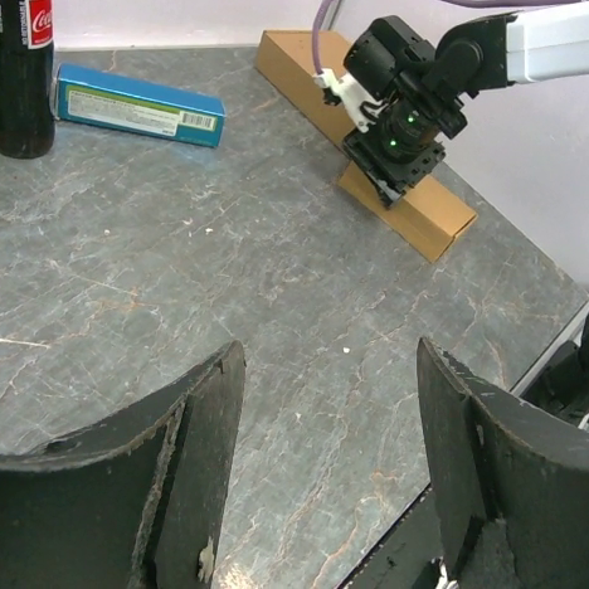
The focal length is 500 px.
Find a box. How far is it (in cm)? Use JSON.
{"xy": [92, 97], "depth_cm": 55.7}
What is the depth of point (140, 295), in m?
0.47
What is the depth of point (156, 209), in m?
0.54
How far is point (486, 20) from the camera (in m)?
0.42
